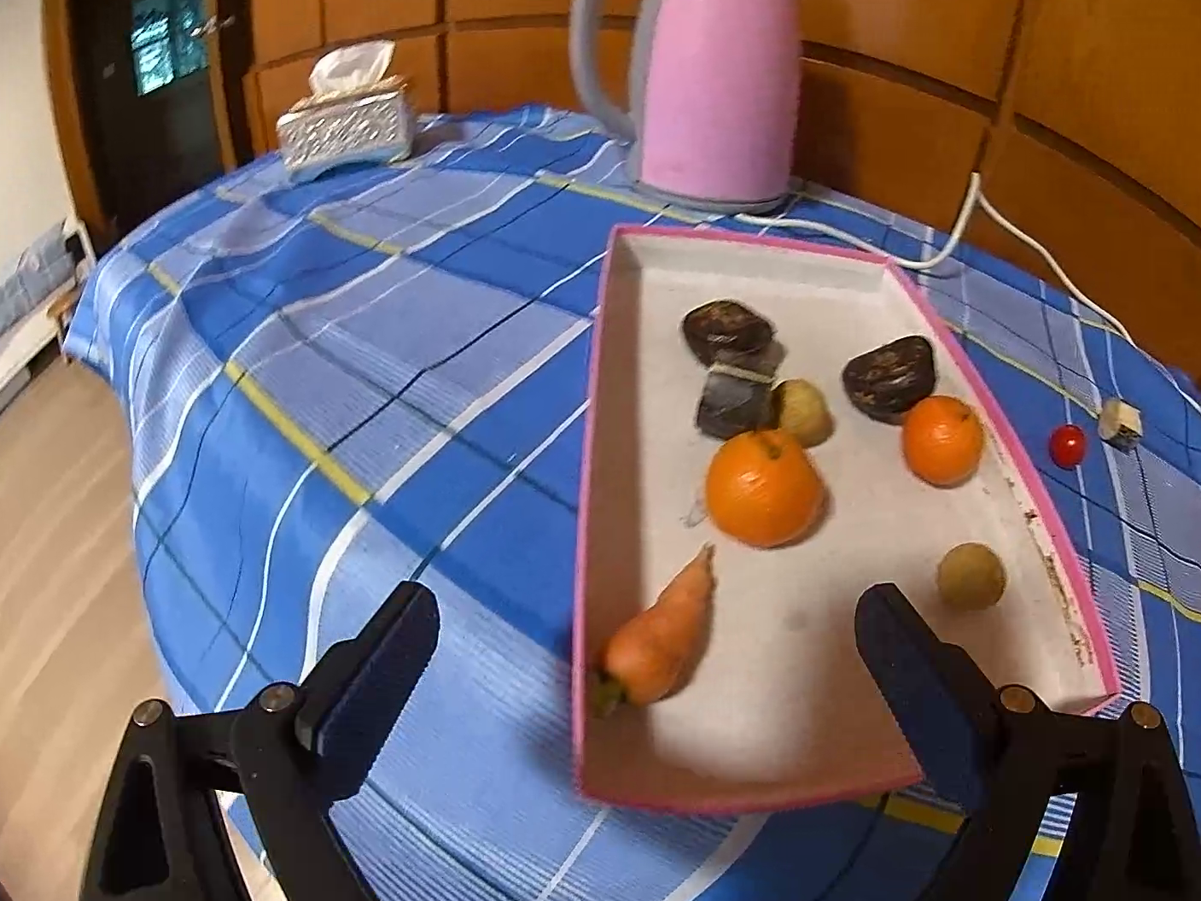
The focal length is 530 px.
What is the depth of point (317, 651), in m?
0.172
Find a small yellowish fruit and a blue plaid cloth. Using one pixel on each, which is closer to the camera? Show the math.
Small yellowish fruit: at (801, 410), depth ≈ 21.0 cm
Blue plaid cloth: at (377, 352), depth ≈ 25.4 cm
Depths: 21.0 < 25.4
Closer to the camera: small yellowish fruit
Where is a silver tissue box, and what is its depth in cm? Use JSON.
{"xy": [347, 125], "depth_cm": 46.4}
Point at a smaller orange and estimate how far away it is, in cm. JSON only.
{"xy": [942, 440], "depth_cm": 19.5}
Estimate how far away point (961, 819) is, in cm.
11.5
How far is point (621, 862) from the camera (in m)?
0.129
